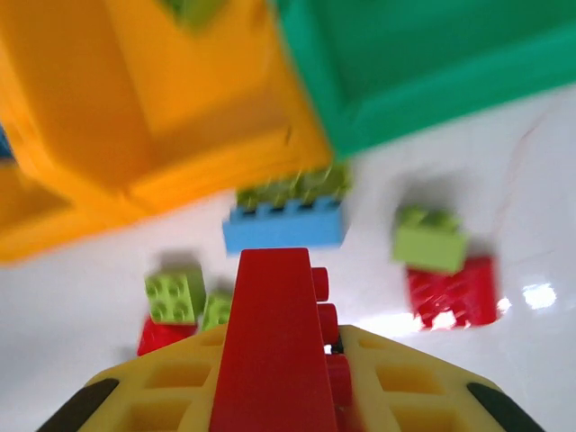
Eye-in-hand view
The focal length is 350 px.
The up/down move of the end effector in its own frame that lines it up with the long red studded plastic brick at (270, 315) is 0.02 m up.
